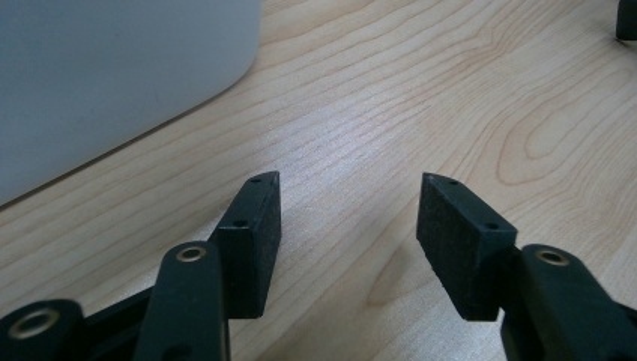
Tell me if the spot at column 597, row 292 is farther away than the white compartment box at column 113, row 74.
no
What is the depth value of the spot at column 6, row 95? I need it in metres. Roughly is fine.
0.07 metres
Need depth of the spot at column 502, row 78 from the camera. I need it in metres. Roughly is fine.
0.16 metres
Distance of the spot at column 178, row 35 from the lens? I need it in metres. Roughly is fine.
0.09 metres
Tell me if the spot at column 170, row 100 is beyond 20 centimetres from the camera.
no
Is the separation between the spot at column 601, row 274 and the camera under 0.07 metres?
no
